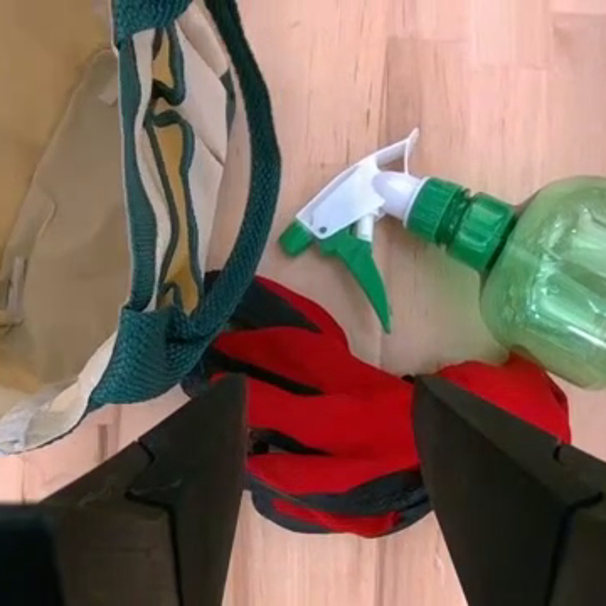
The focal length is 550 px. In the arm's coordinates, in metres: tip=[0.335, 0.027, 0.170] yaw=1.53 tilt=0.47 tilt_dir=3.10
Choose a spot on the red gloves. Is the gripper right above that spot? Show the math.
Red gloves: pixel (330, 413)
Going straight down, the gripper lands at: (309, 390)
Gap right in the picture ≈ 0.008 m
Gap up in the picture ≈ -0.010 m
Picture right, in the arm's axes = (cos(yaw), sin(yaw)) = (cos(1.53), sin(1.53)) = (0.041, 0.999)
Picture up, in the arm's axes = (-sin(yaw), cos(yaw)) = (-0.999, 0.041)
Move = gap right * picture right + gap up * picture up = 0.008 * (0.041, 0.999) + (-0.010) * (-0.999, 0.041) = (0.010, 0.008) m
New position = tip + move = (0.335, 0.027) + (0.010, 0.008) = (0.345, 0.035) m
Distance to move = sqrt(0.010^2 + 0.008^2) = 0.013 m
Lined up (within 0.02 m)? 0.013 < 0.02, so yes
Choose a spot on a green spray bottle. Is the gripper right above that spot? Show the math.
Green spray bottle: pixel (583, 278)
Going straight down, the gripper lands at: (309, 390)
Gap right in the picture ≈ 0.113 m
Gap up in the picture ≈ 0.045 m
Picture right, in the arm's axes = (cos(yaw), sin(yaw)) = (cos(1.53), sin(1.53)) = (0.041, 0.999)
Picture up, in the arm's axes = (-sin(yaw), cos(yaw)) = (-0.999, 0.041)
Move = gap right * picture right + gap up * picture up = 0.113 * (0.041, 0.999) + 0.045 * (-0.999, 0.041) = (-0.040, 0.115) m
New position = tip + move = (0.335, 0.027) + (-0.040, 0.115) = (0.295, 0.142) m
Distance to move = sqrt((-0.040)^2 + 0.115^2) = 0.122 m
Lined up (within 0.02 m)? 0.122 >= 0.02, so no
